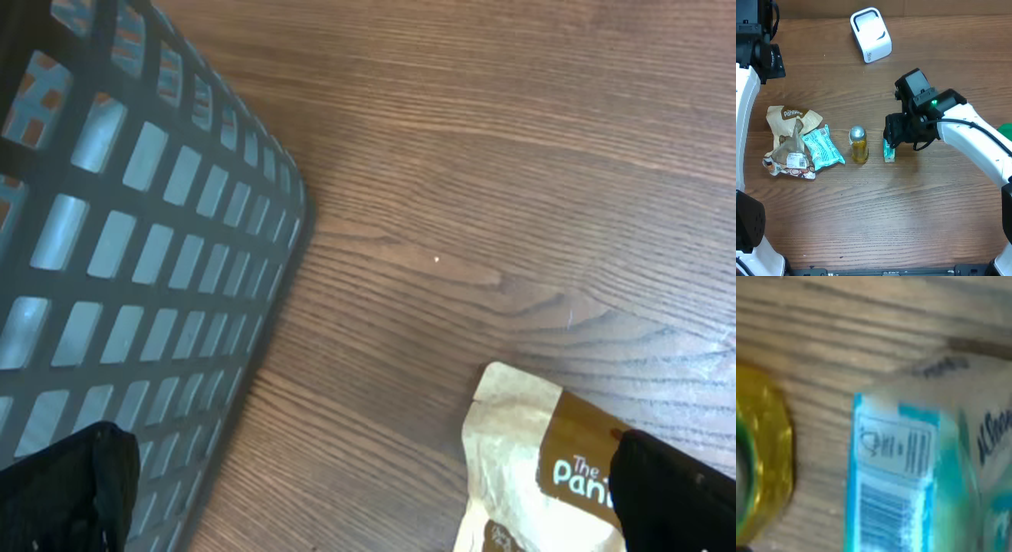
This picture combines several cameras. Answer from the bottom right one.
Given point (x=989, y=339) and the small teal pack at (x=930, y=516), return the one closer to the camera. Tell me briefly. The small teal pack at (x=930, y=516), I think.
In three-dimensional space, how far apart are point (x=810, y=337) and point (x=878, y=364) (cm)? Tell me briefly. Best guess: 2.3 cm.
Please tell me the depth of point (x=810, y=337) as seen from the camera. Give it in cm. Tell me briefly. Somewhere near 18.1 cm.
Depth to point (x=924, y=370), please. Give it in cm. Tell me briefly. Close to 13.5 cm.
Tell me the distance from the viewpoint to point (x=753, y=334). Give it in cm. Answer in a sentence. It's about 18.9 cm away.
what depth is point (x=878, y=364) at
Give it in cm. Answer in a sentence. I'd say 17.3 cm.
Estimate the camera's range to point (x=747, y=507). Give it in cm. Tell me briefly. Maybe 17.8 cm.
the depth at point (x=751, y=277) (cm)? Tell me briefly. Around 18.4 cm.
